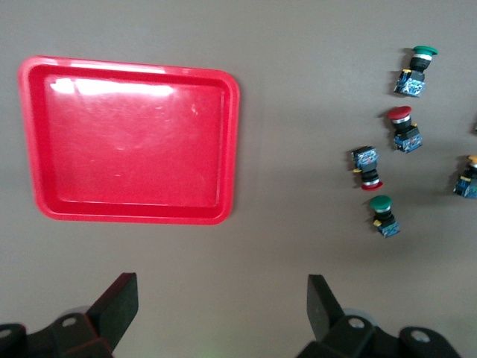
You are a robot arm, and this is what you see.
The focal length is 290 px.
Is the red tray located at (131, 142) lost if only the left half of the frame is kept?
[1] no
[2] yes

[1]

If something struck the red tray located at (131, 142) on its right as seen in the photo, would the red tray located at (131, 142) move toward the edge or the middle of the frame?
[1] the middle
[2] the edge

[2]

